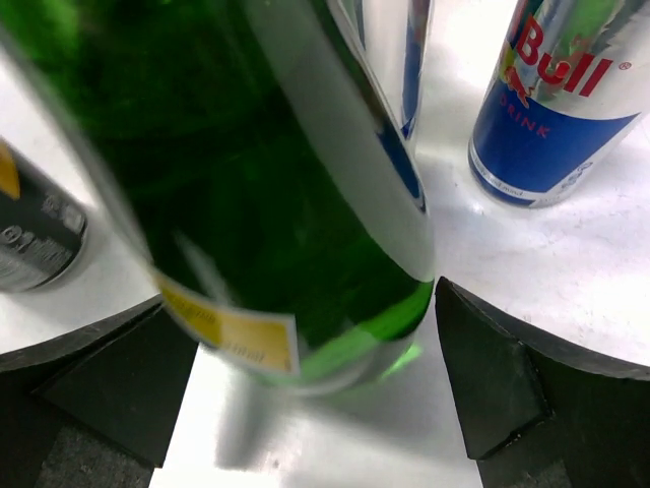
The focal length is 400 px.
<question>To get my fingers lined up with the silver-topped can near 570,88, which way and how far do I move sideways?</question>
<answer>7.3 cm to the right</answer>
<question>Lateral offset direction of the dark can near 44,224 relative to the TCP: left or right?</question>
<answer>left</answer>
